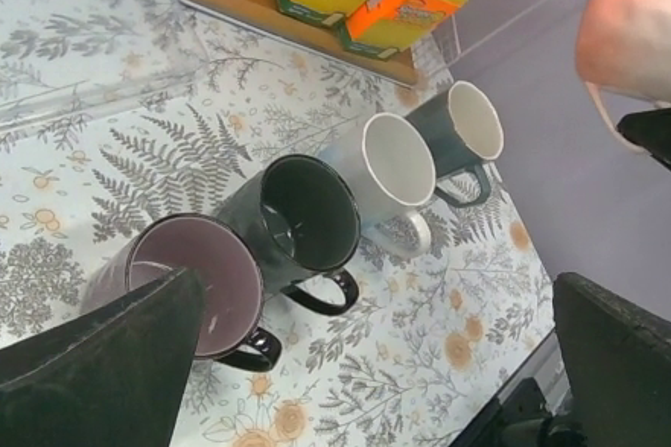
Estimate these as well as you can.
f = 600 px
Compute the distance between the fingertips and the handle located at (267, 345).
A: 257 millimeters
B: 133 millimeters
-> A
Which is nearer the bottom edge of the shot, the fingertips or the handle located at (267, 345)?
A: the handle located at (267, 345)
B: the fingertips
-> A
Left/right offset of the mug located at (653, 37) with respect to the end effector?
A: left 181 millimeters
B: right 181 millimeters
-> B
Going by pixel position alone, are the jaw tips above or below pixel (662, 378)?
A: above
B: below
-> A
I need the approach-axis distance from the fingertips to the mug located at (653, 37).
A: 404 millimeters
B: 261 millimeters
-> B
